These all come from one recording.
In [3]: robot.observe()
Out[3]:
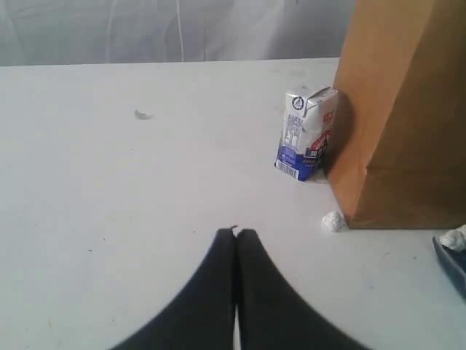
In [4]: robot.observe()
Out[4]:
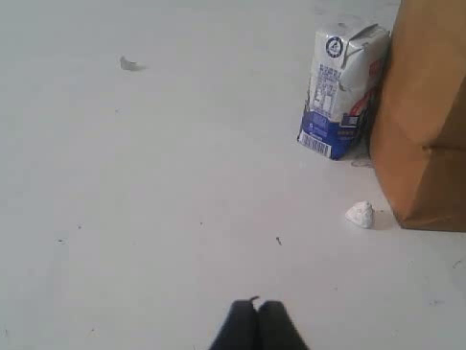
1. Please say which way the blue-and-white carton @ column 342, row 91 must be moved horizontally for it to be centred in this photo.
Left
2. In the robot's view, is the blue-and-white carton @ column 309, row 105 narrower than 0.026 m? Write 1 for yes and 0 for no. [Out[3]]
0
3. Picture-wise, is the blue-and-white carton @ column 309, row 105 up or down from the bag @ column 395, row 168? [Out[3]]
Up
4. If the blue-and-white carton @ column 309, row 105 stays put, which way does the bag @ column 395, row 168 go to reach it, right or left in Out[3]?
Left
